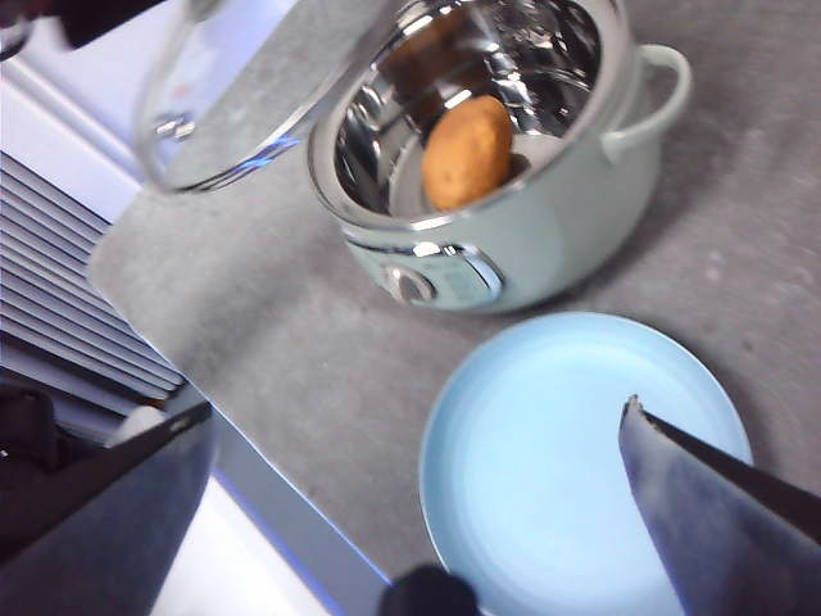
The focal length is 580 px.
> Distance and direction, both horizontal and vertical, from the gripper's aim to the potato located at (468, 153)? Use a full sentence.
Lining up the fingers on the potato located at (468, 153) means moving them 35 mm to the right and 25 mm up.
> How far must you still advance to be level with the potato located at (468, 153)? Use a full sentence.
Measured along the approach axis, the fingertips are short of the potato located at (468, 153) by 304 mm.
